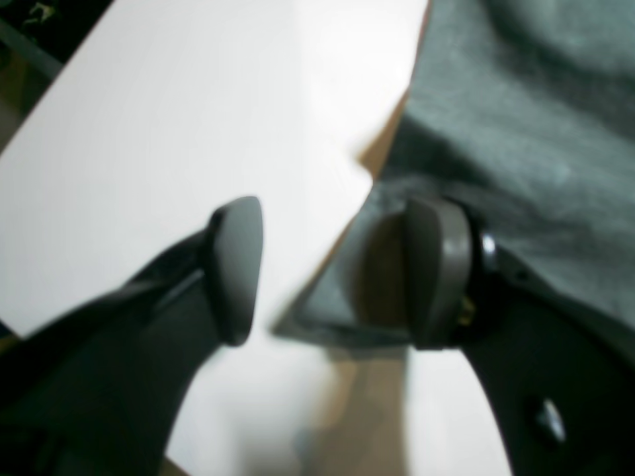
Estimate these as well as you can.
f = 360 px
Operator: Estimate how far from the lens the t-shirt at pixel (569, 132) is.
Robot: 12.0 centimetres.
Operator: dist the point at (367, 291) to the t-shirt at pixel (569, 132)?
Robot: 9.0 centimetres.
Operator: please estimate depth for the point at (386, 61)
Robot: 13.3 centimetres.
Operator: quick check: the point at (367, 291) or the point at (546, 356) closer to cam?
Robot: The point at (546, 356).
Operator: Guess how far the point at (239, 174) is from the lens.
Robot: 13.5 centimetres.
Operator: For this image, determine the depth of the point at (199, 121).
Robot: 13.5 centimetres.
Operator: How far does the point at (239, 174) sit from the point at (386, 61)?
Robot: 6.9 centimetres.
